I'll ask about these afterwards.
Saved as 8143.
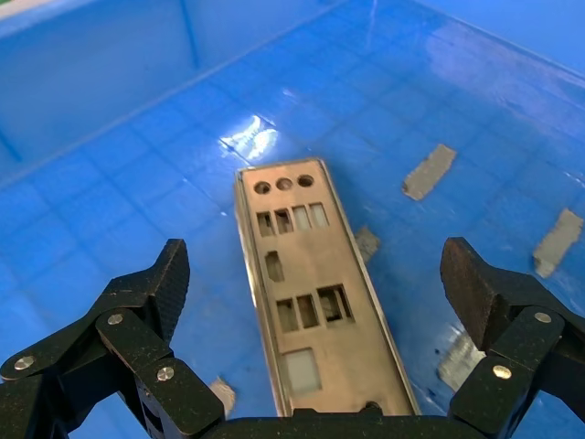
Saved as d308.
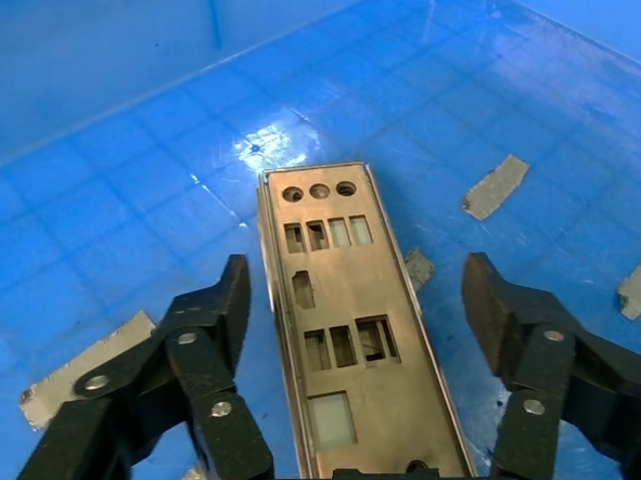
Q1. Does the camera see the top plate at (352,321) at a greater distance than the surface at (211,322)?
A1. yep

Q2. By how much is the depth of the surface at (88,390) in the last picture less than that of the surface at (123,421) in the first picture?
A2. 46 millimetres

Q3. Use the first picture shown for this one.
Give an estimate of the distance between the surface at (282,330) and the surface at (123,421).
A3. 68 millimetres

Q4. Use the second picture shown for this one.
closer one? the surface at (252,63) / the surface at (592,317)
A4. the surface at (592,317)

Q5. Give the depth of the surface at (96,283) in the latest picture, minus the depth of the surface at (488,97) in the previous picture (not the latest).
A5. -85 millimetres

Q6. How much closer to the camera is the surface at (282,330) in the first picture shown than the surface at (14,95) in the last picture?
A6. 37 millimetres

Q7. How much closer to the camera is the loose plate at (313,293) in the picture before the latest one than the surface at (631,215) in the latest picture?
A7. 48 millimetres

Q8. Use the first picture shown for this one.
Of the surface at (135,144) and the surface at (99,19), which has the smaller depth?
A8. the surface at (99,19)

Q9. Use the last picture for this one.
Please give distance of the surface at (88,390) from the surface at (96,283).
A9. 80 millimetres

